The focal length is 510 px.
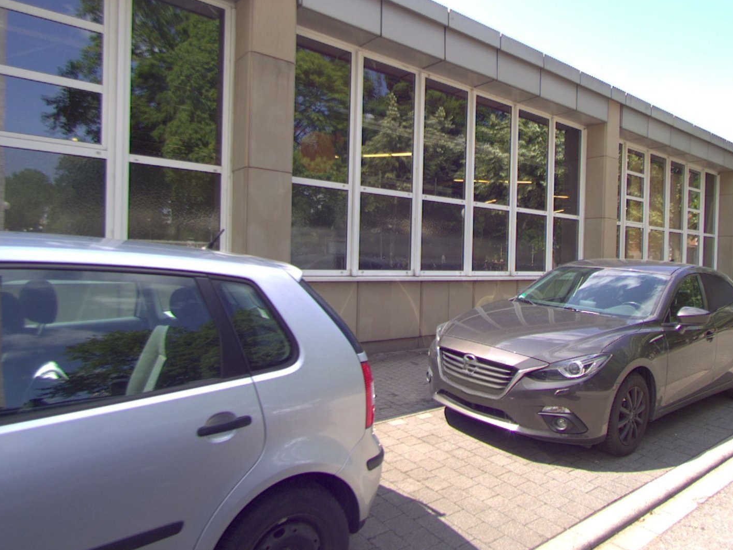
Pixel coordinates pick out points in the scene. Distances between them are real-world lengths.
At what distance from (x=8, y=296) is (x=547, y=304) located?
14.1ft

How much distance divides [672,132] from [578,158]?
3.01 meters

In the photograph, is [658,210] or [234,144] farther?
[658,210]

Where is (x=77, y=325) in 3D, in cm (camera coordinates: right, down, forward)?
(-146, 24, 273)

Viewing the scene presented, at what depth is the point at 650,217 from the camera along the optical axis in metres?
12.2

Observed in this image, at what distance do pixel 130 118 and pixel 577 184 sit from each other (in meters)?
8.86

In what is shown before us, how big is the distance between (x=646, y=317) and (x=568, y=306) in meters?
0.71

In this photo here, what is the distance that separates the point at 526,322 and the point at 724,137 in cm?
1327

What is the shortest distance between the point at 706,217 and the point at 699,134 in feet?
12.4

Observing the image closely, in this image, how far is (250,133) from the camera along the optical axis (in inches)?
227

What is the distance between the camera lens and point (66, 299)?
217 centimetres

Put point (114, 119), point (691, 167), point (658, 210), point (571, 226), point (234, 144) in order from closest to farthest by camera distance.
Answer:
1. point (114, 119)
2. point (234, 144)
3. point (571, 226)
4. point (658, 210)
5. point (691, 167)

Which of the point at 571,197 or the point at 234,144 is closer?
the point at 234,144

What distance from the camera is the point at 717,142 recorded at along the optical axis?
523 inches

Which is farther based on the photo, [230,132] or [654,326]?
[230,132]

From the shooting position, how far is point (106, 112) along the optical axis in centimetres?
541

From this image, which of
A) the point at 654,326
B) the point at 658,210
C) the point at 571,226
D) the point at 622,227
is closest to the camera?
the point at 654,326

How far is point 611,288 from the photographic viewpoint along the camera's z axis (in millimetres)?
5705

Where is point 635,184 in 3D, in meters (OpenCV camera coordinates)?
(6.60, -2.14, 12.08)

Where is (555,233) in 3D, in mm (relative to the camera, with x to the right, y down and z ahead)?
(3747, -791, 9904)

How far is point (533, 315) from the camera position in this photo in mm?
4248

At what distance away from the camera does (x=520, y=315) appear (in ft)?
14.2

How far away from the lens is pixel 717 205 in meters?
15.0
